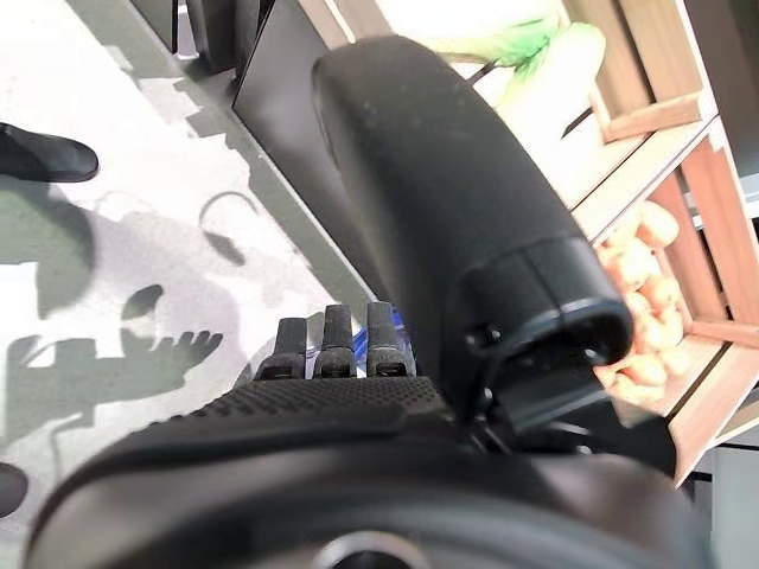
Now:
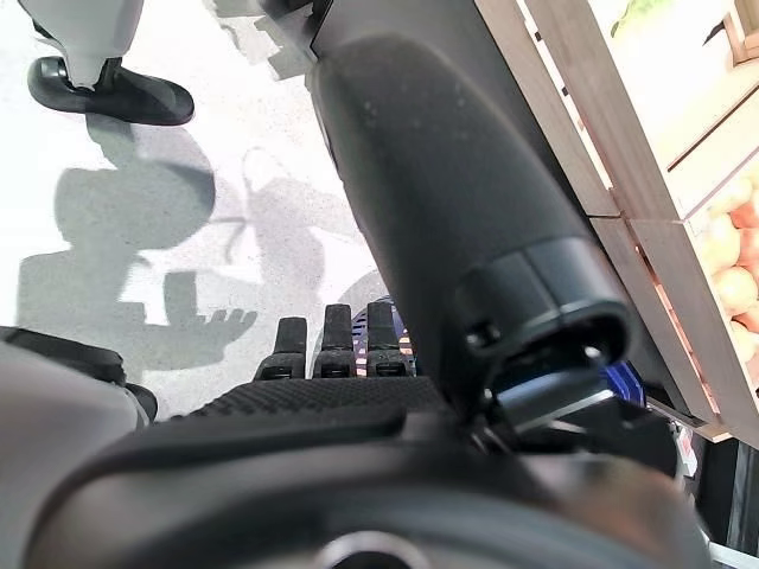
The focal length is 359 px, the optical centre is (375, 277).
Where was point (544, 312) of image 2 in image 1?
on the gripper
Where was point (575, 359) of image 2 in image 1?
on the gripper
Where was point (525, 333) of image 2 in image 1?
on the gripper
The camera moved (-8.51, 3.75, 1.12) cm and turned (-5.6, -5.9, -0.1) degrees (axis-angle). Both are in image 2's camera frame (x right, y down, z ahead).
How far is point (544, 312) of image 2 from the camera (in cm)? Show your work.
Same point in image 1: it moves with the camera, so can't triangulate
Depth by eye ≈ 5.3 cm
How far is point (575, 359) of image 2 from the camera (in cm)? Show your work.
Same point in image 1: it moves with the camera, so can't triangulate
Depth by eye ≈ 5.9 cm
